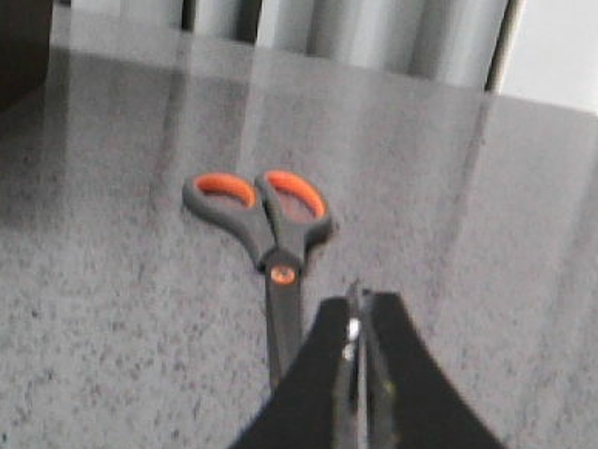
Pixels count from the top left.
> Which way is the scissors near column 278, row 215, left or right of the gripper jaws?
Left for the scissors near column 278, row 215.
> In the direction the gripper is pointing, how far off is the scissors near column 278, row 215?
It's 26.0cm.
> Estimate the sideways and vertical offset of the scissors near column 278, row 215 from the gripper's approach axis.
It's 4.0cm left and 10.3cm down in the gripper's frame.
